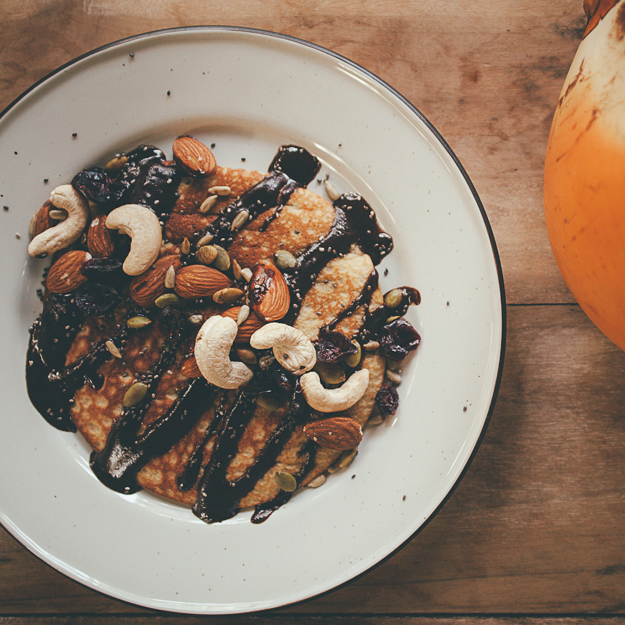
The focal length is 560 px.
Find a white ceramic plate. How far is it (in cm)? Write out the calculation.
Position in the image: (242, 126)
Edges: (111, 590), (303, 42)
Size in pixels = sqrt((303 - 111)^2 + (590 - 42)^2) = 581 px
True size: about 23.0 cm
Distance = focal length * true size / size in pixels = 560 * 23.0 / 581 = 22.2 cm
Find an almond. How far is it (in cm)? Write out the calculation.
Position in the image: (335, 432)
Edges: (304, 431), (362, 434)
Size in pixels = sqrt((362 - 304)^2 + (434 - 431)^2) = 58 px
True size: about 2.3 cm
Distance = focal length * true size / size in pixels = 560 * 2.3 / 58 = 22.2 cm
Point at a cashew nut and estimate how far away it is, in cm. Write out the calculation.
Position in the image: (65, 226)
Edges: (43, 255), (79, 193)
Size in pixels = sqrt((79 - 43)^2 + (255 - 193)^2) = 72 px
True size: about 2.8 cm
Distance = focal length * true size / size in pixels = 560 * 2.8 / 72 = 21.8 cm
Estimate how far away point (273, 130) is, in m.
0.231
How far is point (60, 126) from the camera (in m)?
0.222
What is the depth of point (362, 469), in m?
0.227
